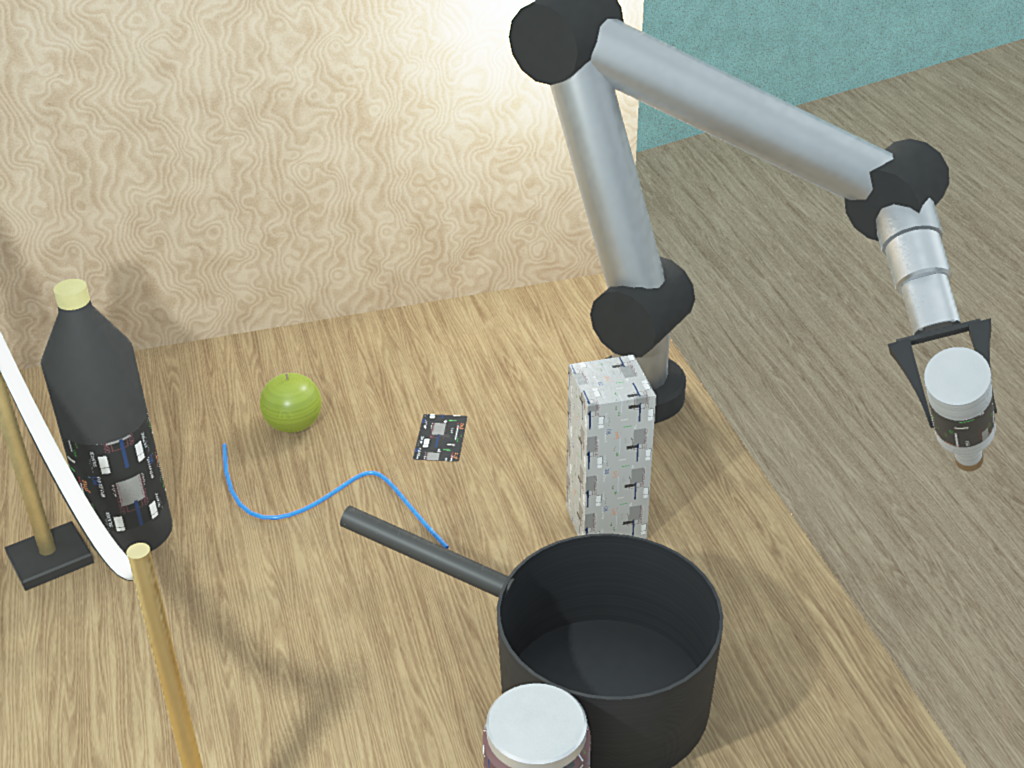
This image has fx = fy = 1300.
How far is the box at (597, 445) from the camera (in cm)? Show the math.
Actual size: about 9.1 cm
Edges: (567, 445), (652, 447)
Size in the image = sqrt((652 - 567)^2 + (447 - 445)^2) = 85 px
Distance = focal length * actual size / size in the image = 1300 * 9.1 / 85 = 139.2 cm
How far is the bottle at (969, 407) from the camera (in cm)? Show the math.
Actual size: about 5.7 cm
Edges: (932, 415), (993, 403)
Size in the image = sqrt((993 - 932)^2 + (415 - 403)^2) = 62 px
Distance = focal length * actual size / size in the image = 1300 * 5.7 / 62 = 119.5 cm
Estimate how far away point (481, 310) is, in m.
1.75
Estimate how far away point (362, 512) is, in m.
1.22
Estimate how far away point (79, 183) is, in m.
1.54
